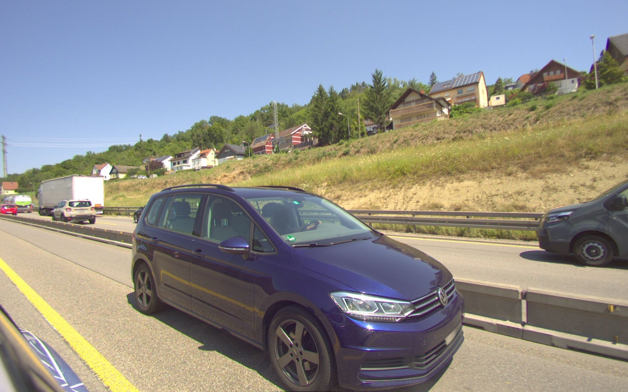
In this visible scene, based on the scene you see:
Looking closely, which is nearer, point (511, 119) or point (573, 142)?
point (573, 142)

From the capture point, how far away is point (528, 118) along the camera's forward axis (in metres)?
31.3

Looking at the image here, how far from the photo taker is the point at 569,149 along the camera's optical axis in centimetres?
1557

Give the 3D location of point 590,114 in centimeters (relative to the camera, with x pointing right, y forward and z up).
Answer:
(2295, 2659, 641)

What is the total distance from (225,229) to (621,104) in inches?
1364

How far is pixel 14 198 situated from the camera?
58.8 meters

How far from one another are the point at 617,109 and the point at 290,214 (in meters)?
34.1

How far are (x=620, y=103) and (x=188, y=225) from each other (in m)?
35.6

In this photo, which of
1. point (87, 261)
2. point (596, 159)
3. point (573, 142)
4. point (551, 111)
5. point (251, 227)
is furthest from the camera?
point (551, 111)

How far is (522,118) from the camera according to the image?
3183 cm

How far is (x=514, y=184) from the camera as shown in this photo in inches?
605

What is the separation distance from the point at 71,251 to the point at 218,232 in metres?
7.19

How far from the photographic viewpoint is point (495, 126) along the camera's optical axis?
33065mm

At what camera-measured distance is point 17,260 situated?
8.52 metres

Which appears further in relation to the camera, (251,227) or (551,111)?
(551,111)

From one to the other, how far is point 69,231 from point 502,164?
21654 mm

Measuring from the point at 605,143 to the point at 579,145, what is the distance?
107 cm

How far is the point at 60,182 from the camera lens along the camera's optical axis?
33.3m

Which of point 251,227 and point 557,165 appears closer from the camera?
point 251,227

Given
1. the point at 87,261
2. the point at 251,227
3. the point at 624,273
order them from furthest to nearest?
the point at 87,261 > the point at 624,273 > the point at 251,227

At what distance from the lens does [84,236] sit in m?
13.3

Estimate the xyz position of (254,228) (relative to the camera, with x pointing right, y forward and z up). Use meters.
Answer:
(-0.81, 4.86, -0.49)

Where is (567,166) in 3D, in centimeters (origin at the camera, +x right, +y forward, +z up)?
(1177, 1486, 125)
